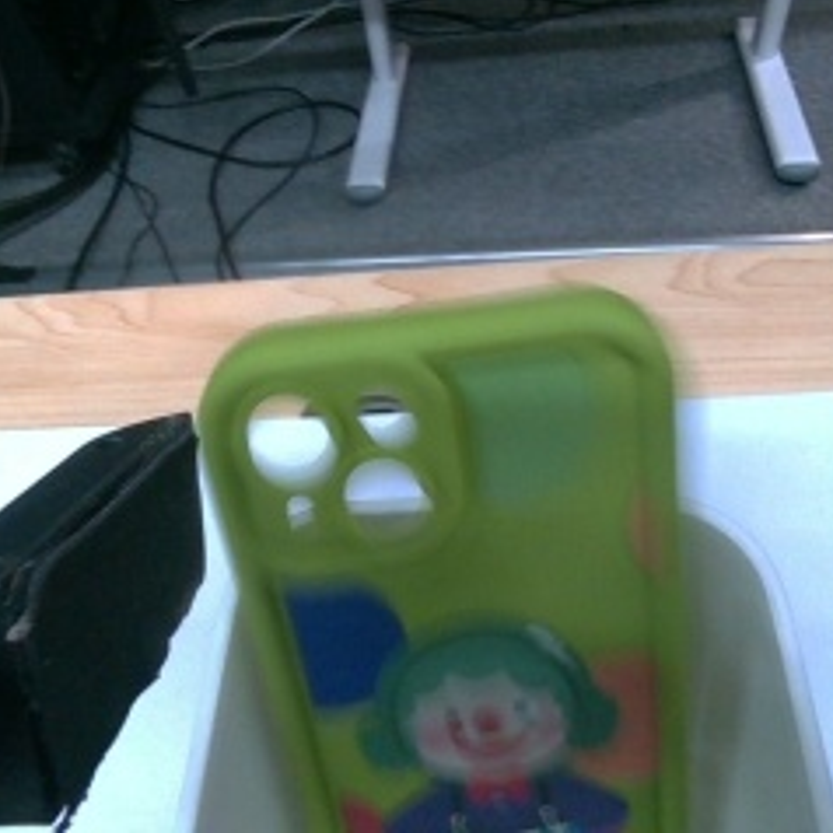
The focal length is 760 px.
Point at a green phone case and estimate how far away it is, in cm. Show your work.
Location: (481, 589)
Edge pixels: (242, 592), (678, 555)
Size in pixels = √((678 - 242)² + (592 - 555)²) = 438 px
Physical size ≈ 7.0 cm
Depth = focal length · physical size / size in pixels = 760 · 7.0 / 438 = 12.1 cm
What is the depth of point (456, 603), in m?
0.123
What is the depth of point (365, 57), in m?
1.682
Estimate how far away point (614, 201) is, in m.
1.351
